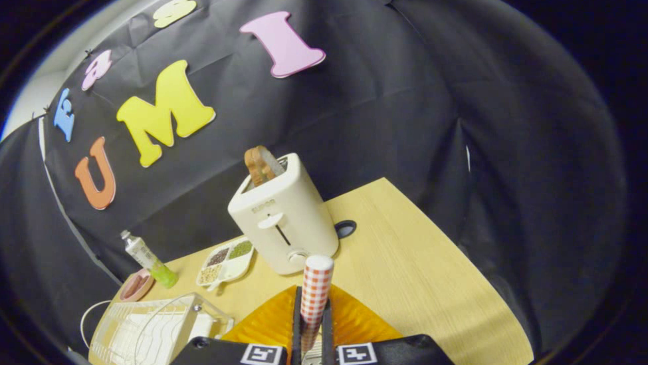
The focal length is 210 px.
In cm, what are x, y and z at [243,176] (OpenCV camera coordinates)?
(-23.5, -2.4, 59.9)

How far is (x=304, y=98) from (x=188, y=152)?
39.1 centimetres

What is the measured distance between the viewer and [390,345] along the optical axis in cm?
5.6

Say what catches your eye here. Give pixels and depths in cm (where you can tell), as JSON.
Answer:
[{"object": "orange ribbed plate", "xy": [264, 328], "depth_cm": 7.7}, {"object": "cream toaster", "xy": [284, 221], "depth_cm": 27.4}, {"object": "divided snack dish", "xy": [227, 261], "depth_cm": 42.2}, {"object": "pale wire dish rack", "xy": [147, 341]}, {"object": "green-bottomed bottle", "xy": [149, 259], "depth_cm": 38.1}, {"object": "red-and-white checked handle", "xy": [316, 284], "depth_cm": 8.8}]

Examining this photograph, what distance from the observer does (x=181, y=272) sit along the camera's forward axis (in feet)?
1.547

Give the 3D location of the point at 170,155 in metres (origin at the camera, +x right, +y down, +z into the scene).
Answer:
(-0.480, -0.114, 0.545)

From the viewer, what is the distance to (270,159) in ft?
1.214

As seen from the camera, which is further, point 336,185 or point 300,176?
point 336,185

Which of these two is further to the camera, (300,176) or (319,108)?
(319,108)

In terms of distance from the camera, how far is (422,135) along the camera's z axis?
626 millimetres

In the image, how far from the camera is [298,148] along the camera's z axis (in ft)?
1.973

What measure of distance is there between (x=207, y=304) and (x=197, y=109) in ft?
1.902

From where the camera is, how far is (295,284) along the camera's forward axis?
0.303m

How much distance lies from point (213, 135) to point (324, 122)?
1.064 ft

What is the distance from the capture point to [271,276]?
1.121ft

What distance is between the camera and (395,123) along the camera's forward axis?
609 mm

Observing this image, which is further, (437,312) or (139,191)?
(139,191)

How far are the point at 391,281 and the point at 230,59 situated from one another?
717mm
